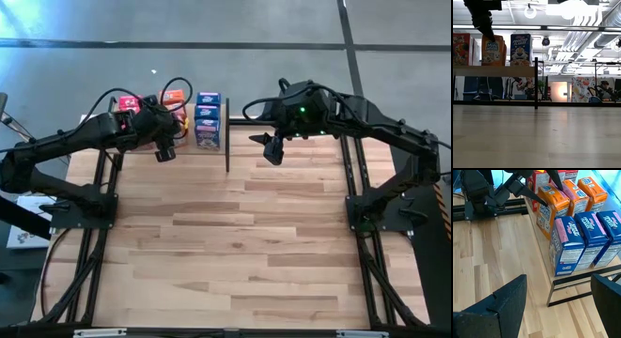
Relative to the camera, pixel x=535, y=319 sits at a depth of 0.439 meters.
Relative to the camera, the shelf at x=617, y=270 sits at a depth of 0.356 meters.
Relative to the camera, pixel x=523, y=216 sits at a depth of 0.661 meters.
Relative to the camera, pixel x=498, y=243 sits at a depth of 0.579 meters.
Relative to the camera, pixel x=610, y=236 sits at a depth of 0.271 meters.
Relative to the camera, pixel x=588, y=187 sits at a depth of 0.341 meters.
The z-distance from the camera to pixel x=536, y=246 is 0.579 meters.
